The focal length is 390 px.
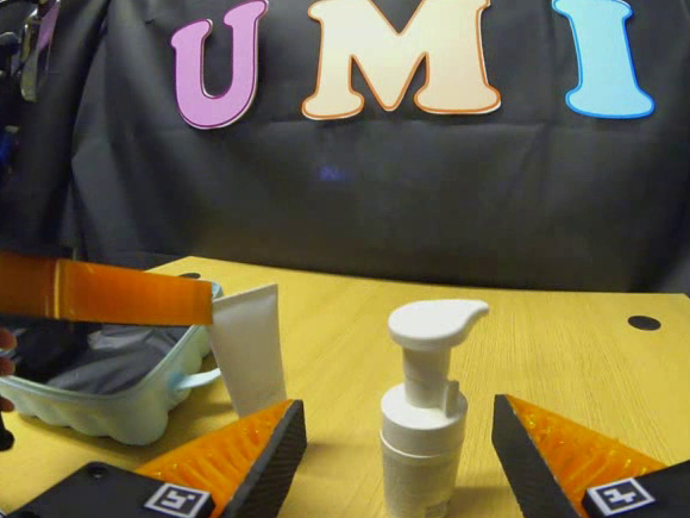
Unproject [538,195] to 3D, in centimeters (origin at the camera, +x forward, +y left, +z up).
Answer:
(60.5, -33.9, 12.5)

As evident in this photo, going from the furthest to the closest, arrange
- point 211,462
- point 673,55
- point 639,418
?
1. point 673,55
2. point 639,418
3. point 211,462

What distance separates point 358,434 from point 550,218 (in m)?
0.53

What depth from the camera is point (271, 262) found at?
2.824 feet

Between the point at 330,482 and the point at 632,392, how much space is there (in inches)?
13.48

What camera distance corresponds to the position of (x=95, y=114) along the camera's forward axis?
92.4cm

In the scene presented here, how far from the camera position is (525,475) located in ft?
0.33

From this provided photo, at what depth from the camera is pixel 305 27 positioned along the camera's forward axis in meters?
0.67

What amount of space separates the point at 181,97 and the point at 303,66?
343 millimetres

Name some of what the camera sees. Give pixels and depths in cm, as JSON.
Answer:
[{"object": "suitcase", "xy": [117, 395], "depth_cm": 27.5}, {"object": "white tube", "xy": [248, 348], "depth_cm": 26.7}]

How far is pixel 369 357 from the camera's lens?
485 millimetres

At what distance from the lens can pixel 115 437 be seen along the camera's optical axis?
290 millimetres

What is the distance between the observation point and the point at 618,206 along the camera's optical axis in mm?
553

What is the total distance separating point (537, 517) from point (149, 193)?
3.529 ft

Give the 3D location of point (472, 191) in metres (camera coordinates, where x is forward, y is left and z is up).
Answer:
(0.647, -0.228, 0.138)

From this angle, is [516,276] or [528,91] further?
[516,276]

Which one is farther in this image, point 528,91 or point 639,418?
point 528,91

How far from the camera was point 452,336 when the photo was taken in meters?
0.16
